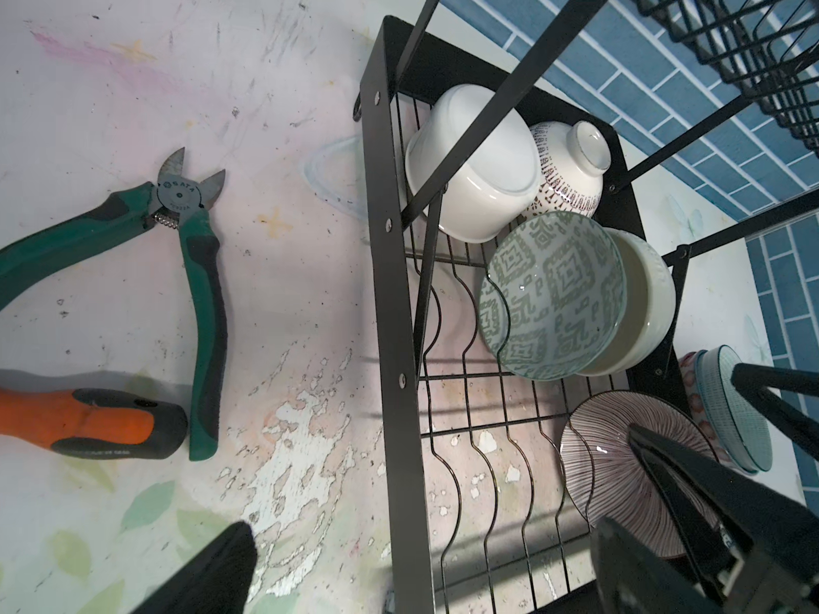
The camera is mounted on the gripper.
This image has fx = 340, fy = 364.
Comparing the patterned bowl seen at (x=553, y=288) with the dish rack seen at (x=492, y=533), the fingertips are nearer to the dish rack.
From the end effector fingertips to the white bowl seen at (x=649, y=314) it is 0.227 m.
